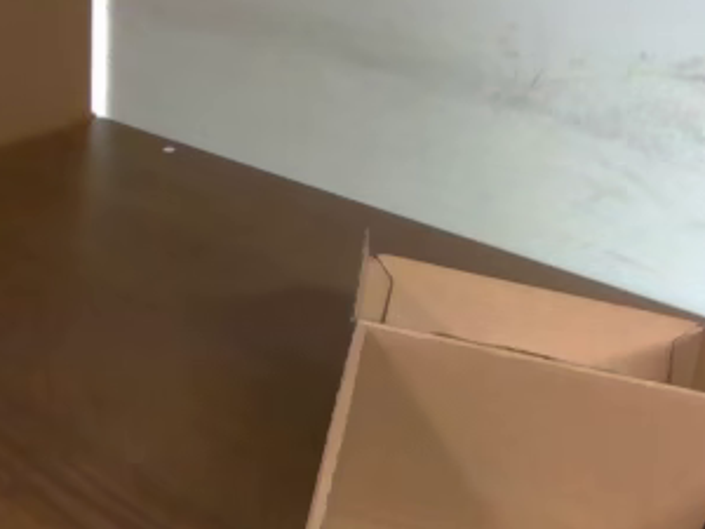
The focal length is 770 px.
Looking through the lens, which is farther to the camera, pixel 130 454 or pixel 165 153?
pixel 165 153

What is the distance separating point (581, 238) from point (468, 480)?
0.338m

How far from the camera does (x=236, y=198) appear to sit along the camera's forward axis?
0.642 meters

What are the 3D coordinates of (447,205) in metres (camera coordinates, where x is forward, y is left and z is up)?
(0.651, -0.080, 0.049)

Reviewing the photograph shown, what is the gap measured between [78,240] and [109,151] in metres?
0.182

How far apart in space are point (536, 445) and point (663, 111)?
0.341 metres

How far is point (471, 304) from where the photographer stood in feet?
1.438

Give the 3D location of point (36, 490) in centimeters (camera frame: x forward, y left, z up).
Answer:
(32.1, 13.6, -9.7)

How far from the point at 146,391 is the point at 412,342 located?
167 mm

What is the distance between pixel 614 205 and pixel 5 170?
484 mm

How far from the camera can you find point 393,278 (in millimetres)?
441

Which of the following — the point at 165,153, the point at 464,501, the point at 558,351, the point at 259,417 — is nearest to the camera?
the point at 464,501

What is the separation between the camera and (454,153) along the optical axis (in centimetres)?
63.4

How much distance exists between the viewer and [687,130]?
556mm

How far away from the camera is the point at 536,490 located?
32.1 cm

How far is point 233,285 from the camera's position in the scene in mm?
511

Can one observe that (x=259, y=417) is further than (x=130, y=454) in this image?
Yes

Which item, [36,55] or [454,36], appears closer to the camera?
[454,36]

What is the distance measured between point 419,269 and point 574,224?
22.6 cm

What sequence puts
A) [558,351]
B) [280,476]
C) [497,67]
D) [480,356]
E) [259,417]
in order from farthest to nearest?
1. [497,67]
2. [558,351]
3. [259,417]
4. [280,476]
5. [480,356]

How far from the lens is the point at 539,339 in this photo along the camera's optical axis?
1.432 feet

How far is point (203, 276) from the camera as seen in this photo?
1.686 feet

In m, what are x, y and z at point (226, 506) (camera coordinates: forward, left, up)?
(0.334, 0.056, -0.107)
